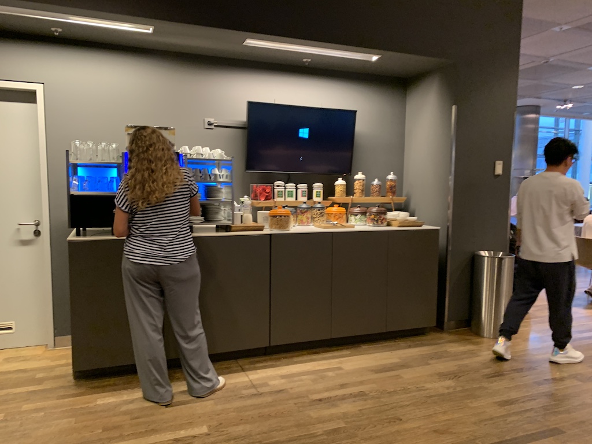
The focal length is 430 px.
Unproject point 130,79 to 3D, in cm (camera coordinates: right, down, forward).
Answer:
(-128, -110, 335)

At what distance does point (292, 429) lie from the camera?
2256 mm

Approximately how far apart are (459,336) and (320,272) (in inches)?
55.5

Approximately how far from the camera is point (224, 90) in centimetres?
359

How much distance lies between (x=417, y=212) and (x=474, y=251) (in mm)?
607

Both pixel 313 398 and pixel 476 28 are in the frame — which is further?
pixel 476 28

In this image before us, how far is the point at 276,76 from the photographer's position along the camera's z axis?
3.73 meters

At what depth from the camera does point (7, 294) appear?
131 inches

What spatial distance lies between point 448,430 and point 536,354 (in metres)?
1.44

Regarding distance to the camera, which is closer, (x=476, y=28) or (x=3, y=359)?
(x=3, y=359)

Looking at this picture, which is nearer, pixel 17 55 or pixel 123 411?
pixel 123 411

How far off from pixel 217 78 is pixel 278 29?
756 millimetres

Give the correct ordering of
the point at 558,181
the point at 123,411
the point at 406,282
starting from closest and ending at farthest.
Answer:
the point at 123,411 → the point at 558,181 → the point at 406,282

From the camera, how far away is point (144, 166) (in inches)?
91.6

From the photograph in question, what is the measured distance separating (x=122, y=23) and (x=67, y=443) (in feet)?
8.24

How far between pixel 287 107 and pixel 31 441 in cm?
281

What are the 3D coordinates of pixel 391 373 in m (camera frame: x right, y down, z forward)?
(0.65, 1.03, 2.95)

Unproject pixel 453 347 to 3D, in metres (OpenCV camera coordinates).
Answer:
(1.25, 1.00, 3.44)

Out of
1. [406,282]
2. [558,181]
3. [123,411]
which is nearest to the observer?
[123,411]

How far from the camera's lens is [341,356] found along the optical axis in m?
3.26

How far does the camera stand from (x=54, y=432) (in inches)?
86.6

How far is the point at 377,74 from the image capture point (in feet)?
13.3

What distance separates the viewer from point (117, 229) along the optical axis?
241 cm
